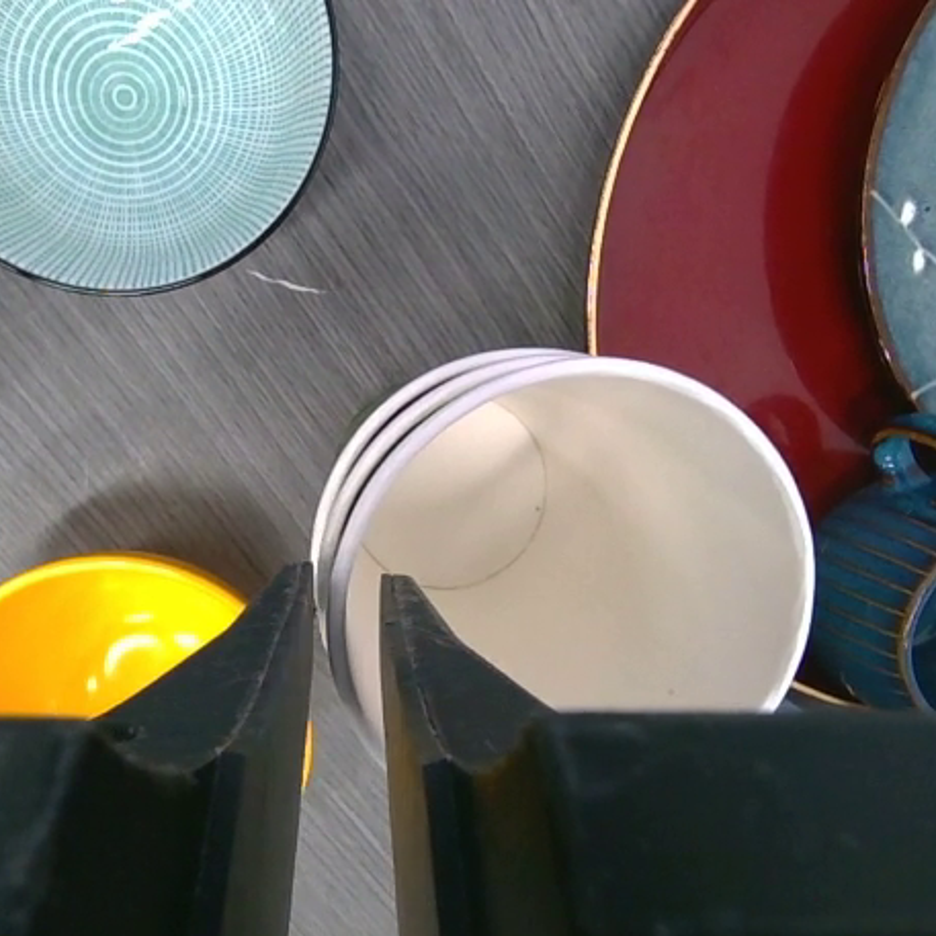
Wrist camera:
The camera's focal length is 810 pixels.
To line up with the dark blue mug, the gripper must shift right.
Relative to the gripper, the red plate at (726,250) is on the right.
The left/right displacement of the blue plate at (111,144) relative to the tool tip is 7.1 cm to the left.
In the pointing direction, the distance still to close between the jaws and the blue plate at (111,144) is 14.7 cm.
